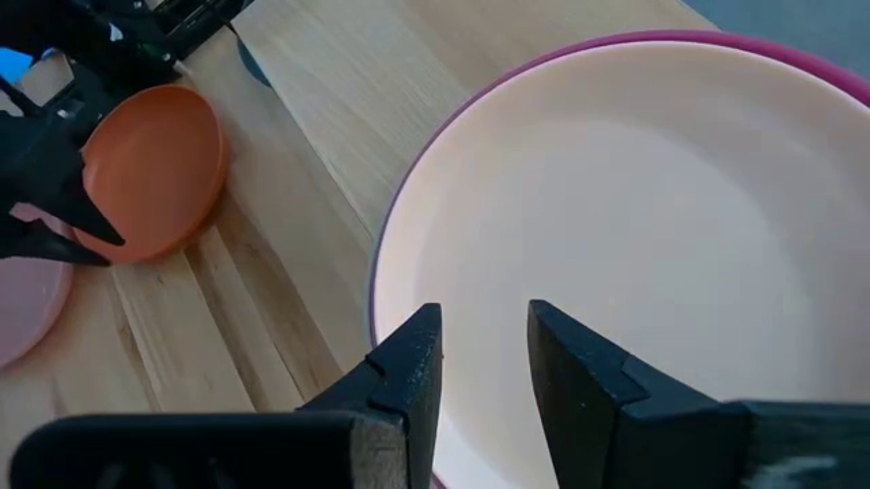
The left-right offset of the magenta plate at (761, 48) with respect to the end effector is 10 centimeters right.
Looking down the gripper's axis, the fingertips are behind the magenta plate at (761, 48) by 7 centimeters.
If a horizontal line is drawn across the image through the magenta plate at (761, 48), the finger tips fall below it.
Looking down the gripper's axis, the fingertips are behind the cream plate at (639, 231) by 7 centimeters.
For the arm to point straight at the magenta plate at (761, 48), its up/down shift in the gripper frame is 7 centimeters up.
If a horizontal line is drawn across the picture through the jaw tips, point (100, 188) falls above it.
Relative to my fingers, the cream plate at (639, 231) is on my right.
